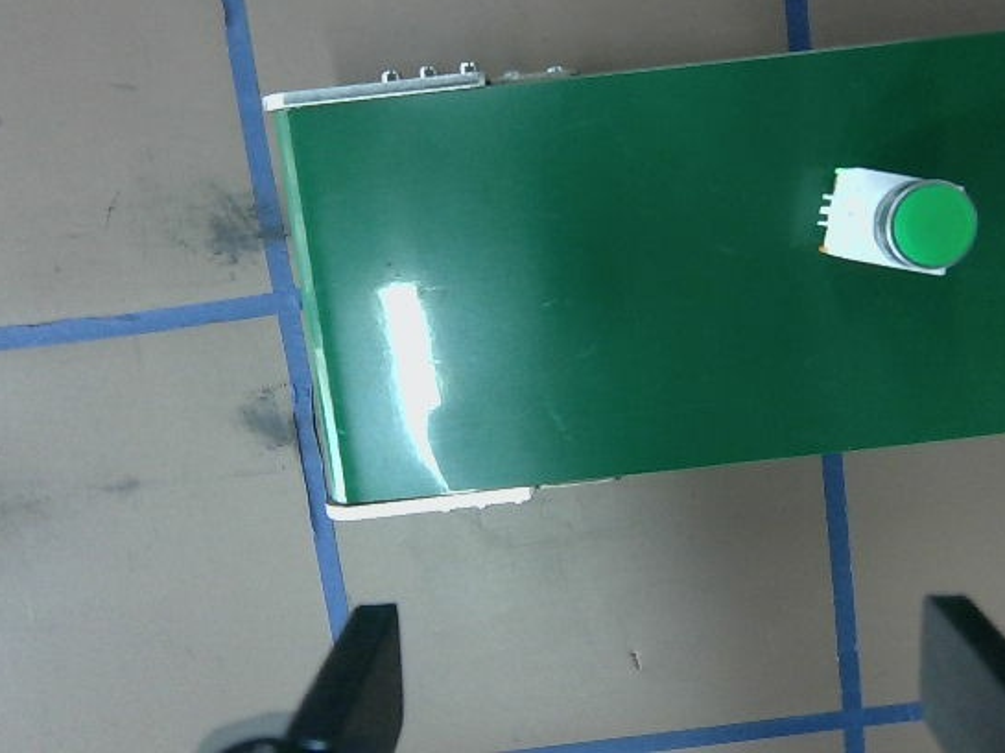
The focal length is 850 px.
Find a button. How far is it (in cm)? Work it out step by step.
Position in the image: (904, 222)
Opposite edges: (913, 264), (953, 185)
Size in the image = sqrt((953 - 913)^2 + (264 - 185)^2) = 89 px
Real size ≈ 2.7 cm
Distance = focal length * real size / size in the image = 850 * 2.7 / 89 = 25.8 cm
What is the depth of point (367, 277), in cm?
31.7
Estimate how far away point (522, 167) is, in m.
0.31
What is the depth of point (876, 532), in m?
0.41
